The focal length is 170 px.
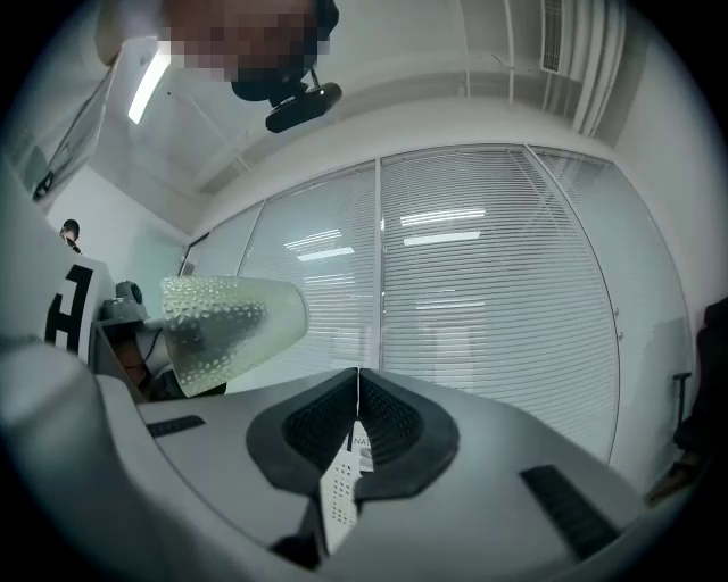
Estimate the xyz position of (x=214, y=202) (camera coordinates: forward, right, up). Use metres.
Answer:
(2.248, -2.606, 1.492)

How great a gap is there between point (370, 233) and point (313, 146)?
64.49 inches

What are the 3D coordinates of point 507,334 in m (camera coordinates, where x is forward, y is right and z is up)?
(0.516, 0.533, -0.173)

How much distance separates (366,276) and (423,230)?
35.5 cm

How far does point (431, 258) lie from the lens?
0.716 metres

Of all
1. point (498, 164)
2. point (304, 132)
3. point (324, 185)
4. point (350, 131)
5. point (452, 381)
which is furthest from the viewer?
point (304, 132)

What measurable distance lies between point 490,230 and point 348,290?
722mm

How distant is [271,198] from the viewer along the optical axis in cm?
141.1

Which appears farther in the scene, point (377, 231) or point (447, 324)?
point (377, 231)

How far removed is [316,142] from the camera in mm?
1596

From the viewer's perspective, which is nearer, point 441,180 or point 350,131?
point 441,180

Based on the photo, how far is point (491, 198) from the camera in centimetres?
70.6

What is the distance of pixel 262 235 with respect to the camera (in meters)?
1.219

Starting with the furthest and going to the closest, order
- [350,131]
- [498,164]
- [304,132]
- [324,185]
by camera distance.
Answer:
[304,132], [350,131], [324,185], [498,164]

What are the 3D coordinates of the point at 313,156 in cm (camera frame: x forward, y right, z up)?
(146.6, -51.6, 135.1)

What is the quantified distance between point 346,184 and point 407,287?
2.879ft

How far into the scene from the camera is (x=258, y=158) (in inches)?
80.65

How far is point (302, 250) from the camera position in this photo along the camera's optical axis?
3.265 ft

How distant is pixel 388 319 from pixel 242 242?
1.411 meters

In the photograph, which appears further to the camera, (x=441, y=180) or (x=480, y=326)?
(x=441, y=180)

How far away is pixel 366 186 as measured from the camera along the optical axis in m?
1.018

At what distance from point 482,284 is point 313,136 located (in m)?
2.488

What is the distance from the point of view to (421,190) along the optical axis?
865 mm
